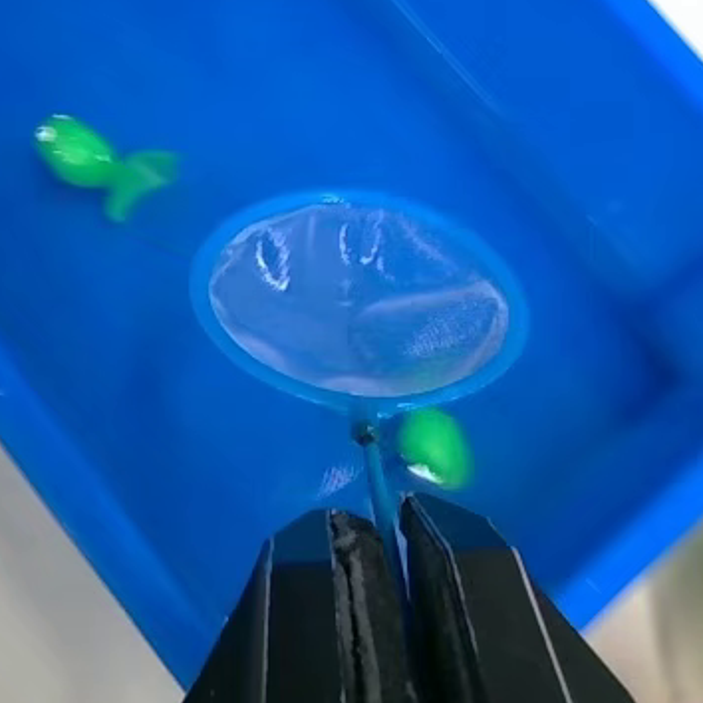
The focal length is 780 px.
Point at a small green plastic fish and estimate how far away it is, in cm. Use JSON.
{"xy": [74, 151], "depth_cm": 21.6}
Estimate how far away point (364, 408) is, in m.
0.178
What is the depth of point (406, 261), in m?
0.186
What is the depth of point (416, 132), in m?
0.262
